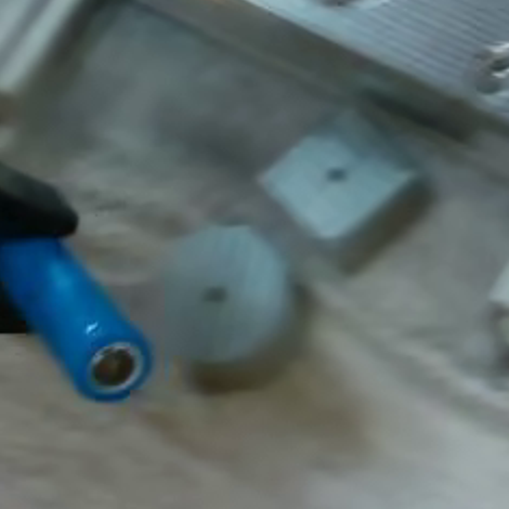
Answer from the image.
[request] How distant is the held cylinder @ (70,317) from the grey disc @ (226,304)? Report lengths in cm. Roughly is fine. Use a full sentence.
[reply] Between the grey disc @ (226,304) and the held cylinder @ (70,317), the distance is 14 centimetres.
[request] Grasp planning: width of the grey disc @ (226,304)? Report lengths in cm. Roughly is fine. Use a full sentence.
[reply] Width-wise, the grey disc @ (226,304) comes in at 5 centimetres.
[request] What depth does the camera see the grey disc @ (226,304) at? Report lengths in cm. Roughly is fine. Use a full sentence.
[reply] Seen from the camera, the grey disc @ (226,304) lies at a depth of 43 centimetres.
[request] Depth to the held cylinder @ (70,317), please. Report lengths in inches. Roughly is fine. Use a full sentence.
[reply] The camera sees the held cylinder @ (70,317) at a depth of 12 inches.
